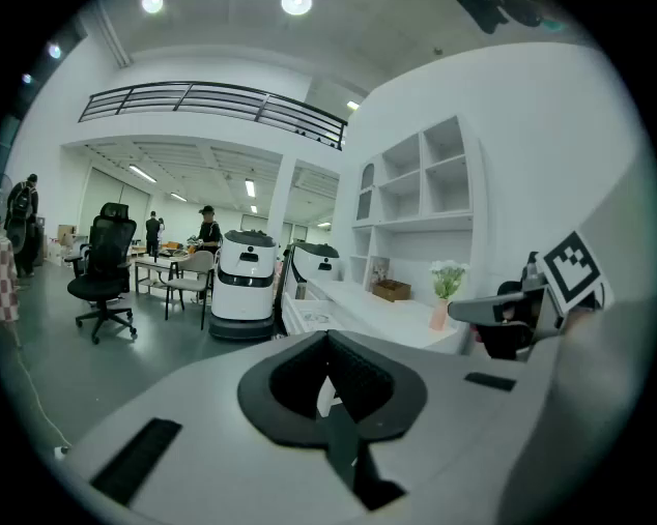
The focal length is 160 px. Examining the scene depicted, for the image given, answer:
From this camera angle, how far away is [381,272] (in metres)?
1.17

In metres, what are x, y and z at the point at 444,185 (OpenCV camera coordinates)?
(0.771, -0.507, 0.839)

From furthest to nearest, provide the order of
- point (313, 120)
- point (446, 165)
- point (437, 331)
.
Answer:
point (313, 120) > point (446, 165) > point (437, 331)

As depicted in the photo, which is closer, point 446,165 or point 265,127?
point 446,165

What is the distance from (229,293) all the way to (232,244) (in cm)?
44.0

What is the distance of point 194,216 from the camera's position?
3.88 m

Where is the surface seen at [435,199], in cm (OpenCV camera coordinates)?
(65.8, -38.5, 80.9)

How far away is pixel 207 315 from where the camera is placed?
5.216 ft

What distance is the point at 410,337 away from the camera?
1.517 ft

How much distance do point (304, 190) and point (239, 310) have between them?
9.988 ft

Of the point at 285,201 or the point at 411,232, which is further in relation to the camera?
the point at 285,201

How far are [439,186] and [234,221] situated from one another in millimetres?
5195

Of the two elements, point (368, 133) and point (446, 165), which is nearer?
point (446, 165)

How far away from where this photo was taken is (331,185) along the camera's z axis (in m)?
3.31

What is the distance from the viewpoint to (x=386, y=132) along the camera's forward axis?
140.5 centimetres

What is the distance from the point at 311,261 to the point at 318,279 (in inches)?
8.10

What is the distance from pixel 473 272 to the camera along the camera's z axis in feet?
1.69

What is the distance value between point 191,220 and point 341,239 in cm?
488.1

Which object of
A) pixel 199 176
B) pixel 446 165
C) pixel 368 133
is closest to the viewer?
pixel 446 165

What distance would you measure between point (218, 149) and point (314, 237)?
3.28 m

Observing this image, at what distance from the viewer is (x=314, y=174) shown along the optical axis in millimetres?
2874

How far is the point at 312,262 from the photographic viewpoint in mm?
1615

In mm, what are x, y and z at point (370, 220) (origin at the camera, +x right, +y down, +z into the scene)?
(328, -332, 1173)
